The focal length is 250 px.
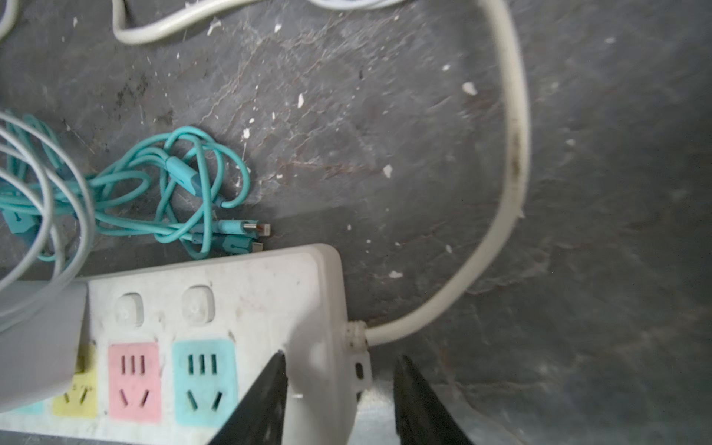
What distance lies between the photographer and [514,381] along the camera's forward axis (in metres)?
0.10

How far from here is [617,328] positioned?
0.10 metres

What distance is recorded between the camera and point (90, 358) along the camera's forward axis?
0.418 feet

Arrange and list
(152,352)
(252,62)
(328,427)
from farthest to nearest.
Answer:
(252,62) → (152,352) → (328,427)

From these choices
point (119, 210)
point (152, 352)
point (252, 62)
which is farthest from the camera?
point (119, 210)

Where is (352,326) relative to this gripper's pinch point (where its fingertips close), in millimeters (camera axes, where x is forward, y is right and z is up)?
(13, 6, 8)

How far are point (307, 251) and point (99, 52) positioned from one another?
0.733 ft

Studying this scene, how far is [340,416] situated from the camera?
9.3cm

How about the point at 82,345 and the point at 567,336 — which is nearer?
the point at 567,336

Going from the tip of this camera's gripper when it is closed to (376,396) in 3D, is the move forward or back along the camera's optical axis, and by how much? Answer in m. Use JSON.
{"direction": "forward", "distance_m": 0.025}

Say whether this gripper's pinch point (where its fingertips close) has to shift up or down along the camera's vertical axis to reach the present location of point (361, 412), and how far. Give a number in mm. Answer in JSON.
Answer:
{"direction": "down", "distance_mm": 36}

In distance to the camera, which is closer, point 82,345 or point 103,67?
point 82,345

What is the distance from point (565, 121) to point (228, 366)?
6.78 inches

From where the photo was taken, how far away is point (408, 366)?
0.08 meters

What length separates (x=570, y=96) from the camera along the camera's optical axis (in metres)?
0.10

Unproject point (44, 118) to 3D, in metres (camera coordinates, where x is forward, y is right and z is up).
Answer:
(0.197, -0.234, 0.077)

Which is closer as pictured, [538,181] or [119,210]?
[538,181]

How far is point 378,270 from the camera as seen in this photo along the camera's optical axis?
4.82 inches

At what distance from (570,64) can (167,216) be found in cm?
22.1

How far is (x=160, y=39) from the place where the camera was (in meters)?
0.17

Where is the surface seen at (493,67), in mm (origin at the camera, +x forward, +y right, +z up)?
(113, 69, 66)

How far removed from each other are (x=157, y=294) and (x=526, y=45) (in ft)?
0.65

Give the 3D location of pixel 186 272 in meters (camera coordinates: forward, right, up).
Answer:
(0.115, -0.071, -0.022)

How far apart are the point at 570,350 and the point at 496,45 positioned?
12.6 cm

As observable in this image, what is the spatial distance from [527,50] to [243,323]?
0.542ft

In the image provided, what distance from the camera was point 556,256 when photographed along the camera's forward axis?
0.10 meters

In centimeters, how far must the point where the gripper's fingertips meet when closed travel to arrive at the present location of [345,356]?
0.9
